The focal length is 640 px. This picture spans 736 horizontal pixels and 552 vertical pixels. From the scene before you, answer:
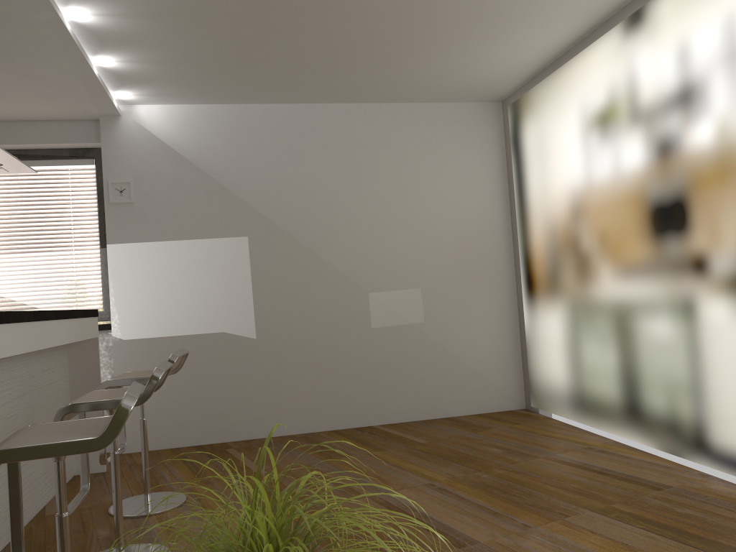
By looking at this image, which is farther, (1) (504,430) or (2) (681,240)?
(1) (504,430)

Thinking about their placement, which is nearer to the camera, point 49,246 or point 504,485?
point 504,485

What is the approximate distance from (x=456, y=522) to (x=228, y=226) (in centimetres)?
312

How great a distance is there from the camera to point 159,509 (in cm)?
346

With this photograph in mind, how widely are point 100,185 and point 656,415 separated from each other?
450 centimetres

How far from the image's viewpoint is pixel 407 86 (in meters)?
5.13

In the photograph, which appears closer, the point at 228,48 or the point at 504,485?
the point at 504,485

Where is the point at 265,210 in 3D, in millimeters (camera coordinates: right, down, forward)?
(-848, -544, 5276)

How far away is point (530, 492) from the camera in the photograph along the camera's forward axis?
335 centimetres

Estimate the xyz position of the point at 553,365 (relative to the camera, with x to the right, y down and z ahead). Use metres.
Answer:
(1.47, 0.71, 5.05)

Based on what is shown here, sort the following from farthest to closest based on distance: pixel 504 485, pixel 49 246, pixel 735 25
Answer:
pixel 49 246 > pixel 504 485 > pixel 735 25

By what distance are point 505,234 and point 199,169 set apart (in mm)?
2695

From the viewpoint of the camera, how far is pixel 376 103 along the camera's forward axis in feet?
18.1

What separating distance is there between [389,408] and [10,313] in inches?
130

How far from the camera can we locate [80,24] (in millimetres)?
3635

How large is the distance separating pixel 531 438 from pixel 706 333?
158cm

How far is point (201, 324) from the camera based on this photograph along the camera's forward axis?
5134 millimetres

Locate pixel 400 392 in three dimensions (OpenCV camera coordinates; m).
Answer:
(0.28, 0.99, 5.43)

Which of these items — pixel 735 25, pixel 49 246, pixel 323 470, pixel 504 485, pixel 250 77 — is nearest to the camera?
pixel 735 25

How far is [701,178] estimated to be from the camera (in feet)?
10.9

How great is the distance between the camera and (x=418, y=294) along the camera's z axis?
5.50 meters

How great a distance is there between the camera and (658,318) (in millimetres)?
3750

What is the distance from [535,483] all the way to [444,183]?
287 cm
